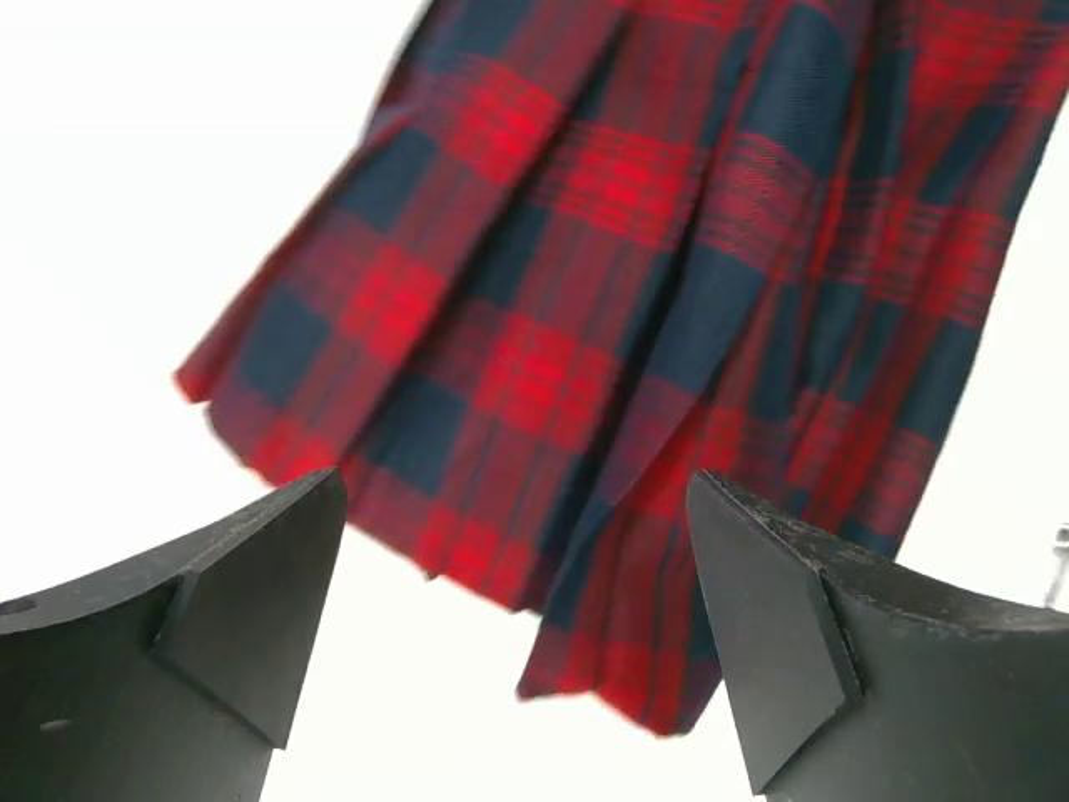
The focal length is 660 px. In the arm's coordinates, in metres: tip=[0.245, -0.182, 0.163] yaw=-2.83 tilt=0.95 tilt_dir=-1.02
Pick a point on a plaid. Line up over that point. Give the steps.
Plaid: pixel (628, 246)
Going straight down, the gripper lands at: (605, 460)
Gap right in the picture ≈ 0.010 m
Gap up in the picture ≈ 0.079 m
Picture right, in the arm's axes = (cos(yaw), sin(yaw)) = (cos(-2.83), sin(-2.83)) = (-0.952, -0.307)
Picture up, in the arm's axes = (-sin(yaw), cos(yaw)) = (0.307, -0.952)
Move = gap right × picture right + gap up × picture up = 0.010 × (-0.952, -0.307) + 0.079 × (0.307, -0.952) = (0.015, -0.078) m
New position = tip + move = (0.245, -0.182) + (0.015, -0.078) = (0.260, -0.260) m
Distance to move = √(0.015² + (-0.078)²) = 0.079 m
Already lined up (within 0.02 m)? 0.079 ≥ 0.02, so no
